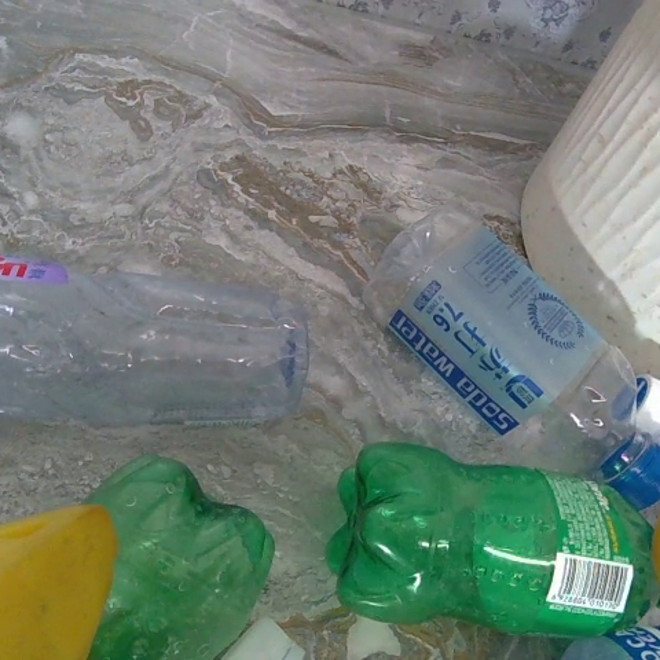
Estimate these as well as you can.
Question: To carry the green bottle at (519, 550) over to the blue cap at (644, 477), should the arm head toward the left side of the frame?
A: yes B: no
Answer: B

Question: If the green bottle at (519, 550) were moved across to the opposite side of the gripper, which way would it go in the image, left or right?
A: right B: left
Answer: B

